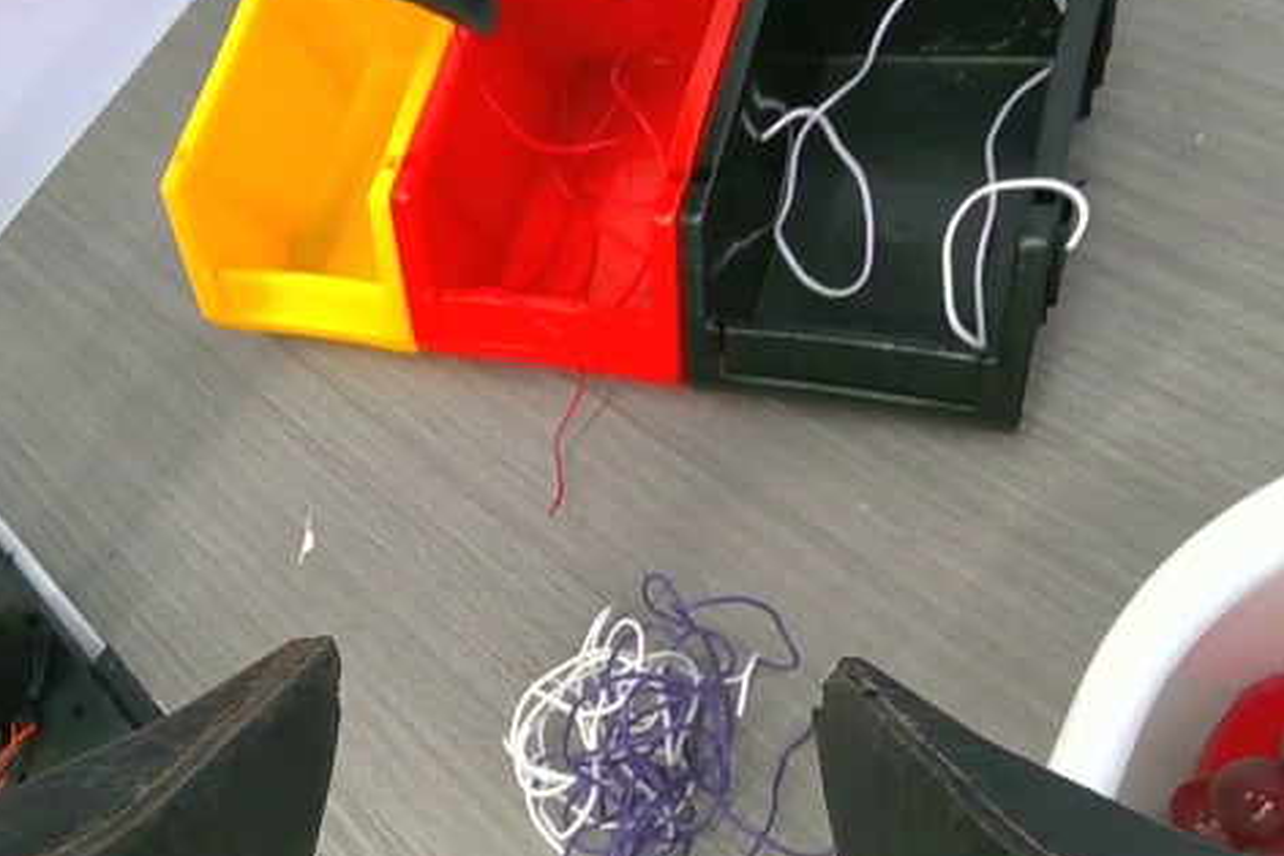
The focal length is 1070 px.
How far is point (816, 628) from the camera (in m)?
0.386
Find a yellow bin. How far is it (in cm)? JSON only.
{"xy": [290, 154], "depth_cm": 51.1}
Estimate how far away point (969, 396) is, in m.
0.358
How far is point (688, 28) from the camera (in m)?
0.454
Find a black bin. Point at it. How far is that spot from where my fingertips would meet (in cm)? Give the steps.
Where the fingertips would meet: pixel (572, 676), depth ≈ 14.9 cm
Black bin: pixel (980, 31), depth ≈ 41.1 cm
Ahead = object depth − fingertip depth = 41.1 − 14.9 = 26.2 cm
Right of the fingertips ≈ 15.3 cm
Down from the fingertips ≈ -21.8 cm
Total distance = √(ahead² + right² + down²) = √(26.2² + 15.3² + (-21.8)²) = 37.4 cm
